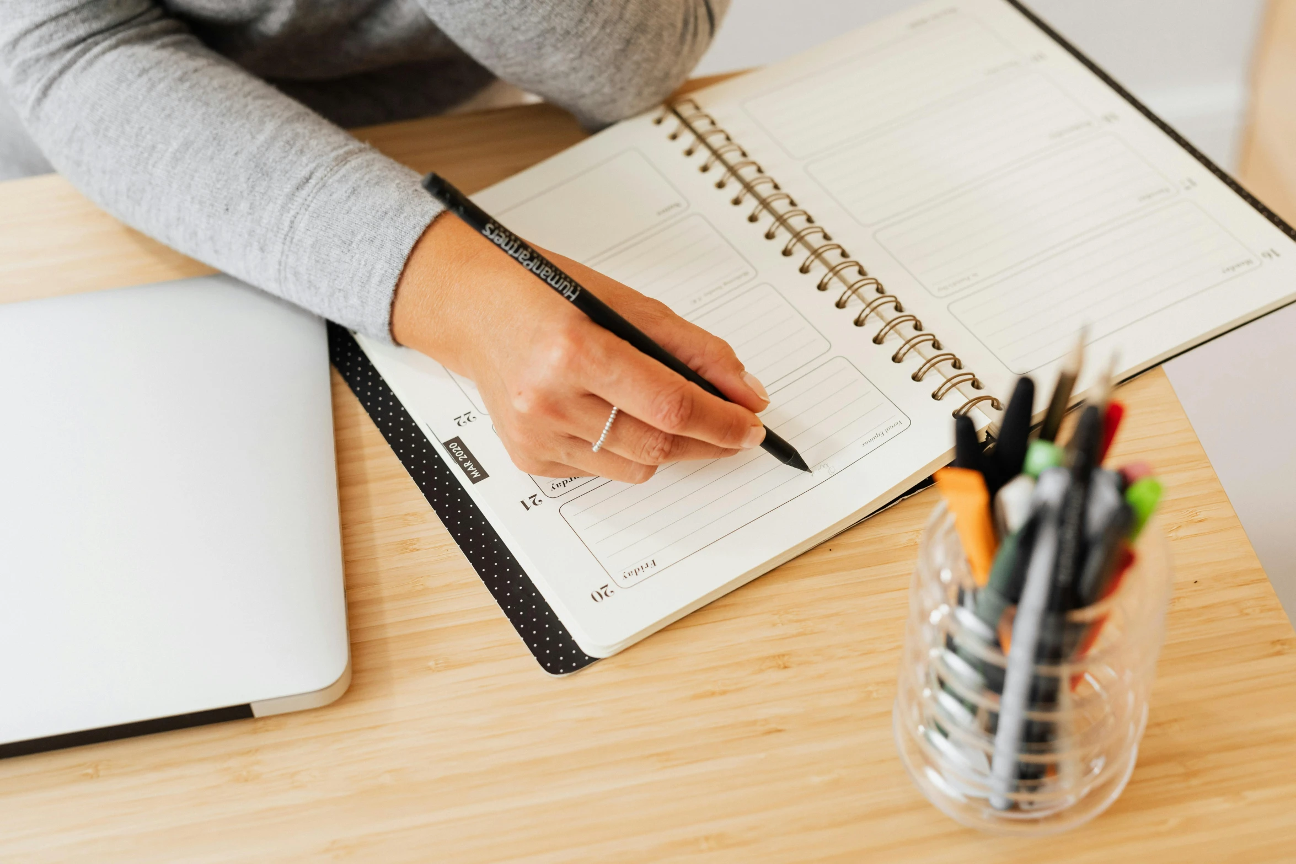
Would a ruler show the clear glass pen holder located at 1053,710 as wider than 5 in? no
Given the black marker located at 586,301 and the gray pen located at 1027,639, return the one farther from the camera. the black marker
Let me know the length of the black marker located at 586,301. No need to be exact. 7 in
